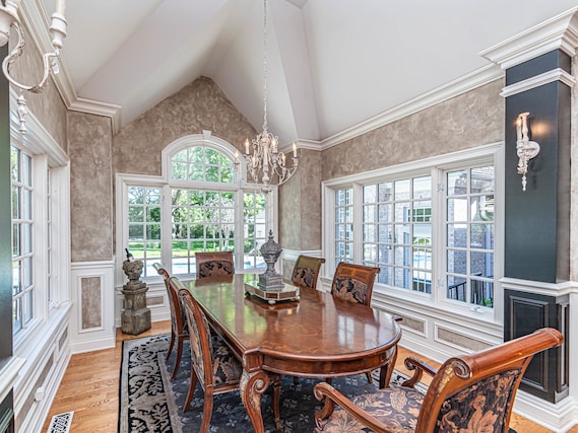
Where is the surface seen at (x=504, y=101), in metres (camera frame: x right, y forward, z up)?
(1.78, 2.61, 0.95)

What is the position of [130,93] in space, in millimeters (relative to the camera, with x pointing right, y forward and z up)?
(-1784, 3373, 1381)

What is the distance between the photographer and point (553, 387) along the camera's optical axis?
220cm

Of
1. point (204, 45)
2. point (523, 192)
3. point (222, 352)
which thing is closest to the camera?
point (222, 352)

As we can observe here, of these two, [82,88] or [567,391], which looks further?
[82,88]

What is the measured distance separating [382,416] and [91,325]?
325 cm

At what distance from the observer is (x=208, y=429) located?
195 cm

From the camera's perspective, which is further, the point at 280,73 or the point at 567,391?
the point at 280,73

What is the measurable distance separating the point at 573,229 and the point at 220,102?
15.1 feet

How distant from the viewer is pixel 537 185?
7.51 ft

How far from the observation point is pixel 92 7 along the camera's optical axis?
2.33 metres

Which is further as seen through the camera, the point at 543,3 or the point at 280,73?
the point at 280,73

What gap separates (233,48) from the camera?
13.9ft

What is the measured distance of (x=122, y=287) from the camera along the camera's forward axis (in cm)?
407

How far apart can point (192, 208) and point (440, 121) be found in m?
3.56

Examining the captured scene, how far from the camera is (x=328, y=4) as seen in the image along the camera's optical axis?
3259 mm

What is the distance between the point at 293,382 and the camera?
8.52ft

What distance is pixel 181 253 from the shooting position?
4672 millimetres

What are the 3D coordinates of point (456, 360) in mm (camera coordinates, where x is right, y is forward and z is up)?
(490, 920, -424)

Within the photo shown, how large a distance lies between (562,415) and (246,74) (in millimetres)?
4809

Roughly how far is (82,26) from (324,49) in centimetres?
250

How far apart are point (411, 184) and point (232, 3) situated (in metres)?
2.84

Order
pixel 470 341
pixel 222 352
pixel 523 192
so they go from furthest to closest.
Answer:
pixel 470 341, pixel 523 192, pixel 222 352
